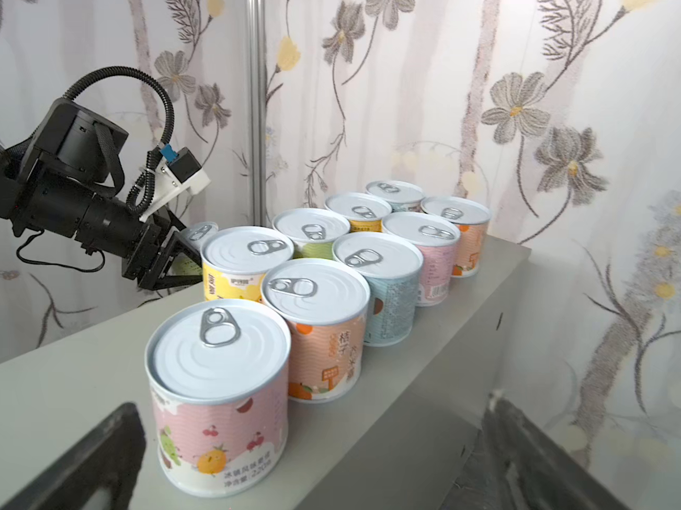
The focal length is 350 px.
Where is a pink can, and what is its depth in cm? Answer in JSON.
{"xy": [217, 350], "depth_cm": 19.0}
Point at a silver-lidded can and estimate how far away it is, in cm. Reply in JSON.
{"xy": [384, 256], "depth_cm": 29.5}
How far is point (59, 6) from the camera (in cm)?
61.3
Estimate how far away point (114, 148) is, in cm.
37.8
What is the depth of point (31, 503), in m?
0.062
